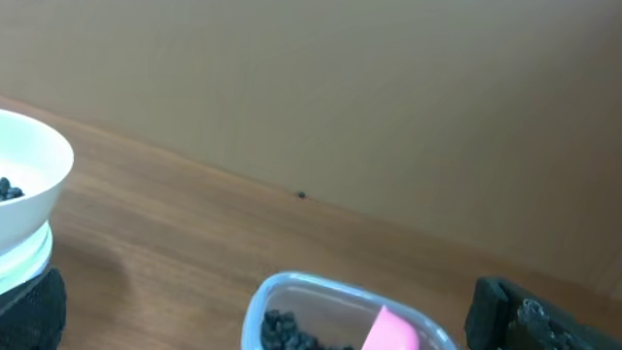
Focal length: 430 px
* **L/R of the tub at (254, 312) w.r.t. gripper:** Left
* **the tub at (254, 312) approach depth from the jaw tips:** 15 cm
